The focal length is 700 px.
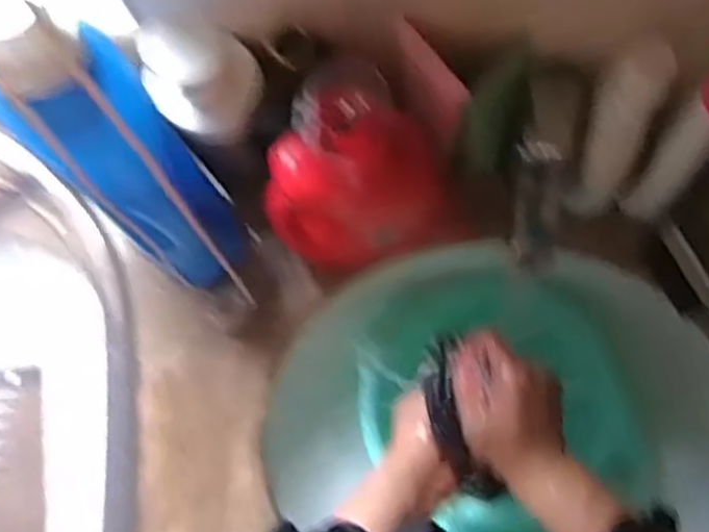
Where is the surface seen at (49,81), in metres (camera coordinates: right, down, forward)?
(-0.180, -0.112, 0.455)

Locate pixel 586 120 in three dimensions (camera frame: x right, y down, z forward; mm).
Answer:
(182, -114, 525)

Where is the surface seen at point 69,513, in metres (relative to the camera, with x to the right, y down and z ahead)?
(-0.222, 0.198, 0.612)

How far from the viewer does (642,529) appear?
457mm

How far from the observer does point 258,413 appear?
2.059ft

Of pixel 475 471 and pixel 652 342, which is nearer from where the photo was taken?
pixel 475 471

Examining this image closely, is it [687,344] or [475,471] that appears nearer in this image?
[475,471]

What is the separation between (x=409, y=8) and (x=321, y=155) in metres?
0.135

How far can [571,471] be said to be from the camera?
496mm

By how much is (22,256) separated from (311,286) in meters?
0.247

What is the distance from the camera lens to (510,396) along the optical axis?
50.0 cm

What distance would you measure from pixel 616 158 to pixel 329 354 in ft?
1.228

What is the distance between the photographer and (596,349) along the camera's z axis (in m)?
0.709

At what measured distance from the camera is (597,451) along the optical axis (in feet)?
2.349

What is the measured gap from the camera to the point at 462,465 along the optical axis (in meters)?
0.529

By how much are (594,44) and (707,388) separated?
36.2cm

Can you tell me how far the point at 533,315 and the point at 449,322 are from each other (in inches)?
3.56

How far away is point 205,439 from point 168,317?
111mm

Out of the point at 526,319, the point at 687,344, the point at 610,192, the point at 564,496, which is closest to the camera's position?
the point at 564,496

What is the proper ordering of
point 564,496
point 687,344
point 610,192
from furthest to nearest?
point 687,344 → point 610,192 → point 564,496

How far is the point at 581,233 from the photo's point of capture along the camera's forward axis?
0.636m

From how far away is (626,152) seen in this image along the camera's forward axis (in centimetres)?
51.4
